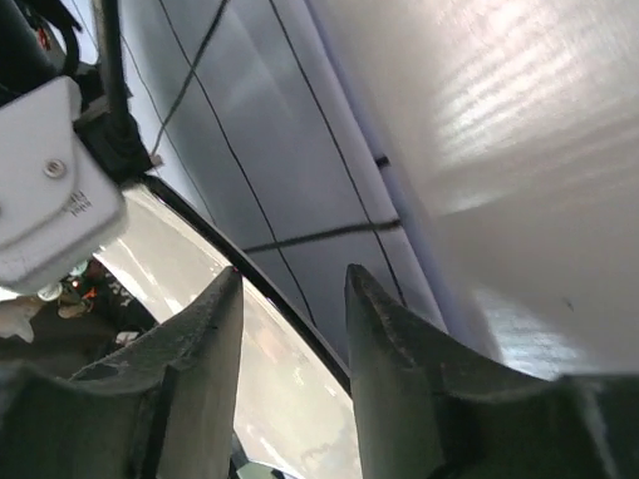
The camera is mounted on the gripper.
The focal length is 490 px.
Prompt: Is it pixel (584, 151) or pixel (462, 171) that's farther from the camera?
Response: Pixel (462, 171).

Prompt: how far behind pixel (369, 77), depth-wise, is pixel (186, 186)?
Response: 0.180 meters.

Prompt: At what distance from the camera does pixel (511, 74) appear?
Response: 0.083 meters.

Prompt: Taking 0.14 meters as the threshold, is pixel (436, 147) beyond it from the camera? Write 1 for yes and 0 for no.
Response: 0

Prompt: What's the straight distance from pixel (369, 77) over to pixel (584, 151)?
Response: 0.051 meters.

